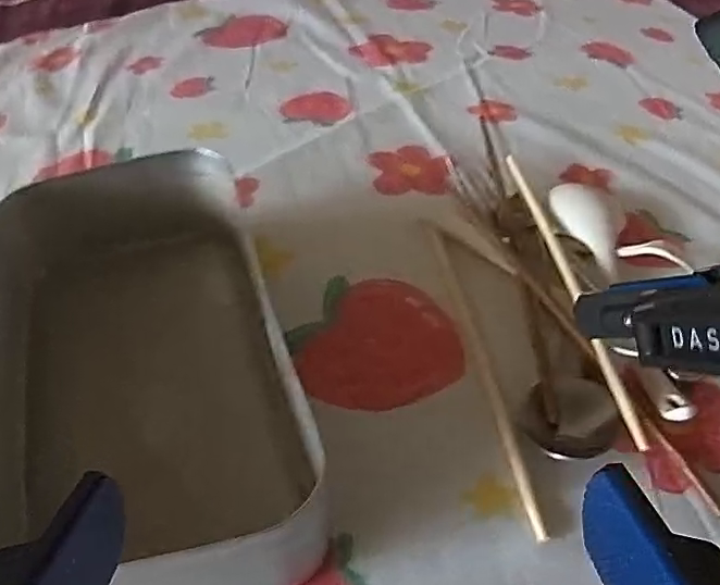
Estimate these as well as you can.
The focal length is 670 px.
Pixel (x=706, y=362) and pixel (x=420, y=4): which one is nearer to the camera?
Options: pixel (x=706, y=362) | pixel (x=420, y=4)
pixel (x=706, y=362)
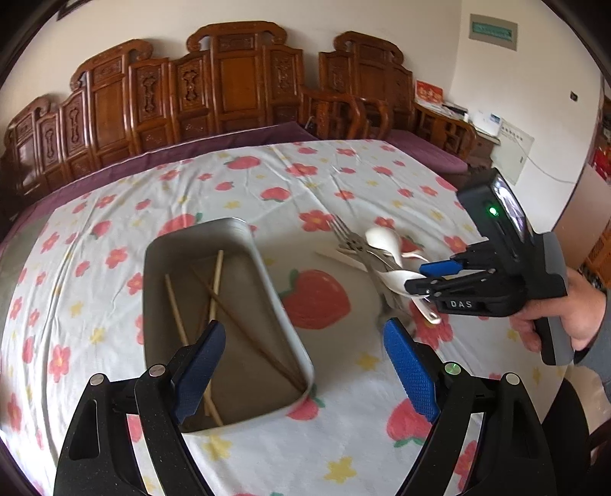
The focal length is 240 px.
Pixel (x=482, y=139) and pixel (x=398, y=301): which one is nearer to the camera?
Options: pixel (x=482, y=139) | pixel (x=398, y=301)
pixel (x=398, y=301)
